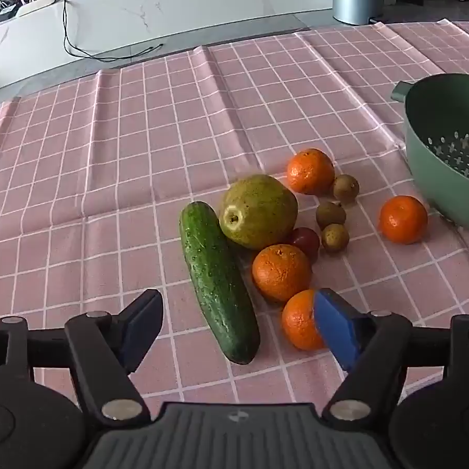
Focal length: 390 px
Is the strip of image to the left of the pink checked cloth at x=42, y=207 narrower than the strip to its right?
yes
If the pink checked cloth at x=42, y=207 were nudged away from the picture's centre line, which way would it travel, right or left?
left
